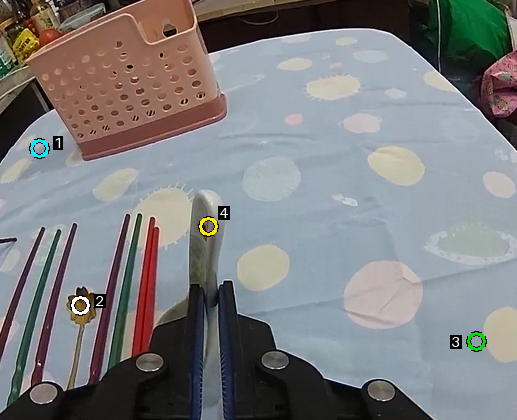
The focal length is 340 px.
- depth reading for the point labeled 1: 44.2 cm.
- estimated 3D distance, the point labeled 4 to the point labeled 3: 16.4 cm.
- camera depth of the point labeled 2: 21.8 cm.
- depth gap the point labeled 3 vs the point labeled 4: 4.9 cm.
